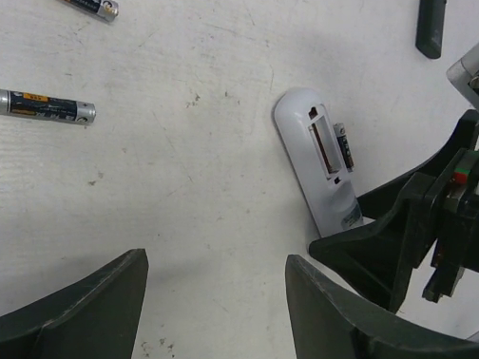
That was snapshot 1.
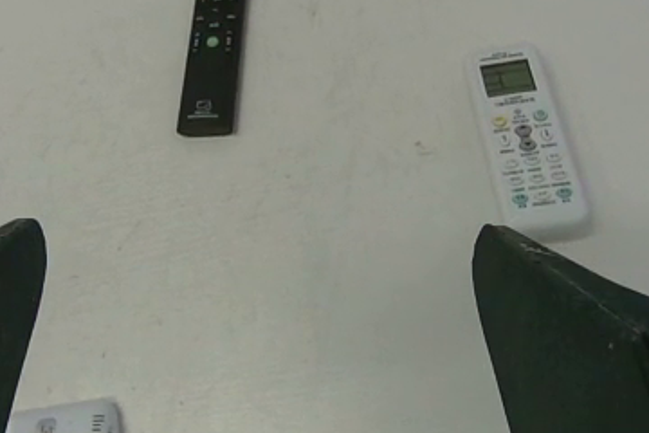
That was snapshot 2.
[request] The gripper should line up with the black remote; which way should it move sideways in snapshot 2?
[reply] left
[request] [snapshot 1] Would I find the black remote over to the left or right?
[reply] right
